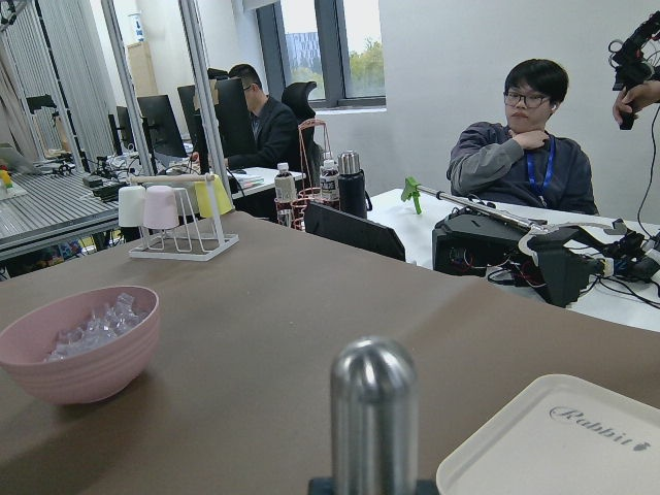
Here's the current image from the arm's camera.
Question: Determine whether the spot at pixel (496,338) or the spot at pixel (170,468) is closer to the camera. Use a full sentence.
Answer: For the spot at pixel (496,338) versus the spot at pixel (170,468), closer to the camera is the spot at pixel (170,468).

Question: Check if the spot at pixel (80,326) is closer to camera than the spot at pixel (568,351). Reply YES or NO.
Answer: NO

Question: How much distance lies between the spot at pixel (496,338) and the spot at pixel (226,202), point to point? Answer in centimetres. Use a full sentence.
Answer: The distance from the spot at pixel (496,338) to the spot at pixel (226,202) is 70.5 cm.

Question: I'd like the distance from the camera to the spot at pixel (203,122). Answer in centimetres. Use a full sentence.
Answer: The camera sees the spot at pixel (203,122) at a depth of 130.3 cm.

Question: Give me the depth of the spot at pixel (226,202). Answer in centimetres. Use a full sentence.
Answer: From the lens, the spot at pixel (226,202) is about 111.1 cm away.

